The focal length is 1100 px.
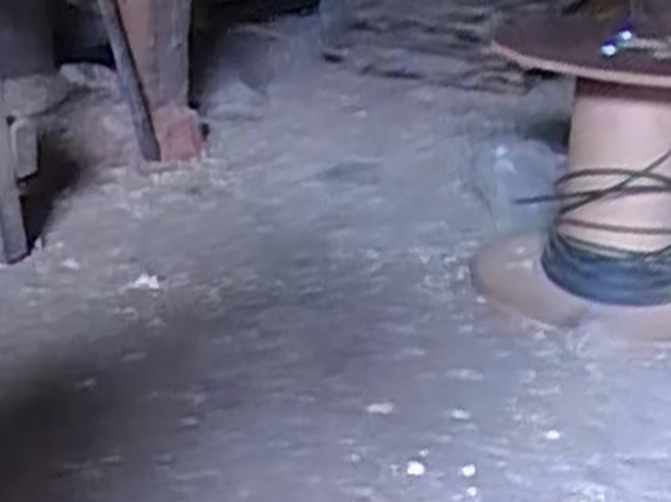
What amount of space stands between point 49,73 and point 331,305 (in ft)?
2.866

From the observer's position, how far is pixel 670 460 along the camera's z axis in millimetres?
838

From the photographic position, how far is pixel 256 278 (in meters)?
1.105

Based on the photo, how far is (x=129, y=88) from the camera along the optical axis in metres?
1.469

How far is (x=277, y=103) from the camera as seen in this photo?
1718 mm

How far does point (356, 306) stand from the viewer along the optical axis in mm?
1052

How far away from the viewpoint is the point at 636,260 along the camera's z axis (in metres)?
1.037

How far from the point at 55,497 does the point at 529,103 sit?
110.6 centimetres

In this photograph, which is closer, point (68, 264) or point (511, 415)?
point (511, 415)

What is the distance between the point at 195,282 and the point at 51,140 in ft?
1.356

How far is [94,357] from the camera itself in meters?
0.947

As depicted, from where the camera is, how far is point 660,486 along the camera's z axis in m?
0.808

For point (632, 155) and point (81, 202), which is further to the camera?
point (81, 202)

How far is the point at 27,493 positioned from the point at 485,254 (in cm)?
57.8

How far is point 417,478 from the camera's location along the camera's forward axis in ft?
2.683

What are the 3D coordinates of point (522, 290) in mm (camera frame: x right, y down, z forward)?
(183, 38, 1079)

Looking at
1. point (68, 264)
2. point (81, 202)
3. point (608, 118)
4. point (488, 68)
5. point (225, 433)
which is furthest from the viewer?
point (488, 68)

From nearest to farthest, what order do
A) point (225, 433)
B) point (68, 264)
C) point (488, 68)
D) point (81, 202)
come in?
point (225, 433) → point (68, 264) → point (81, 202) → point (488, 68)

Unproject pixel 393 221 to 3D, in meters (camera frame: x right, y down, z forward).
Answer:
(0.068, -0.035, 1.288)

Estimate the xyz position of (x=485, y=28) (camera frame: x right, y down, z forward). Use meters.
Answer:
(0.228, -0.339, 1.674)

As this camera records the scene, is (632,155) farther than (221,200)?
No

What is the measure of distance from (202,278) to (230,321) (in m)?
0.095

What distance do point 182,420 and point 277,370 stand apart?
0.106m
